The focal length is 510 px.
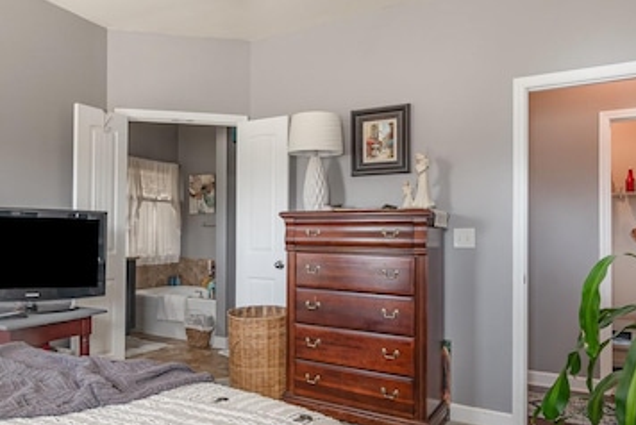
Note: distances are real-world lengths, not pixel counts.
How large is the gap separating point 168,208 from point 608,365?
15.1ft

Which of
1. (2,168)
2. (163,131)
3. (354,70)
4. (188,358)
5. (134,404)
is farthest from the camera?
(163,131)

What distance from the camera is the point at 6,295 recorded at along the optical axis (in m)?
2.58

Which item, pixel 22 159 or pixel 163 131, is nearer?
pixel 22 159

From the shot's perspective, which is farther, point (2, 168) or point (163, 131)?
point (163, 131)

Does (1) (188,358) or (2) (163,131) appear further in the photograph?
(2) (163,131)

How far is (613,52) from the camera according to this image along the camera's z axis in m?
3.11

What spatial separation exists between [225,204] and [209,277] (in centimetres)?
135

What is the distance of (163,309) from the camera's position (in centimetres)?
525

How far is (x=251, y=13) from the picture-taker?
11.9 ft

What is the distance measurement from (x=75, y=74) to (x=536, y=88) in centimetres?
303

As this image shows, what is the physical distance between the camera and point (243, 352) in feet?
10.6

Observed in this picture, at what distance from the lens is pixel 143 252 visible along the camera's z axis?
5732mm

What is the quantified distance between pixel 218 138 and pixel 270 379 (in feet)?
8.68

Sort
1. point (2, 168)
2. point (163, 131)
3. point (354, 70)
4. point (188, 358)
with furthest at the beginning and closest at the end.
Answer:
point (163, 131), point (188, 358), point (354, 70), point (2, 168)

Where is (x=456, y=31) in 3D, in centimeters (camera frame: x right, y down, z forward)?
(85, -115, 348)

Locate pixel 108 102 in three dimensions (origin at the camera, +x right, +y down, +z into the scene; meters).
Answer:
(-1.63, -0.85, 3.75)

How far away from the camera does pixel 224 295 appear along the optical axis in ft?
16.0

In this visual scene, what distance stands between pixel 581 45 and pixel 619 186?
180 cm

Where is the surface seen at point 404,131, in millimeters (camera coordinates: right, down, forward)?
(548, -535, 3535)

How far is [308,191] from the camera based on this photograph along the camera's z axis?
11.6 feet

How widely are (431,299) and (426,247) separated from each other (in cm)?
36

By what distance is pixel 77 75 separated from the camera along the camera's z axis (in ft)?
11.5
